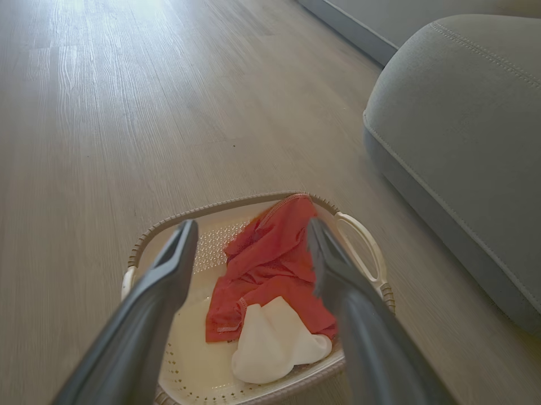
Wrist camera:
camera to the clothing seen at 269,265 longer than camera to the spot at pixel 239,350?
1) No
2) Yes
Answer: 2
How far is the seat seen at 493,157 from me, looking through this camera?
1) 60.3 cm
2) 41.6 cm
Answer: 2
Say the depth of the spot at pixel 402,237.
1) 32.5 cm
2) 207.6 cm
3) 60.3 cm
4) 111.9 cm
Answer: 3
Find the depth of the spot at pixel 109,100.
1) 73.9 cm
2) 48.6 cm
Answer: 1
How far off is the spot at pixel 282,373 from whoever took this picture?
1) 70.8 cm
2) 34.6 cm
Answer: 2
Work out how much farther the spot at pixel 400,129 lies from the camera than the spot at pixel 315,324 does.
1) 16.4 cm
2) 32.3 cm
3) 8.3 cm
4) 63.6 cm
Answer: 1
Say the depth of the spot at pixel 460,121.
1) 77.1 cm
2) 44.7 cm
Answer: 2
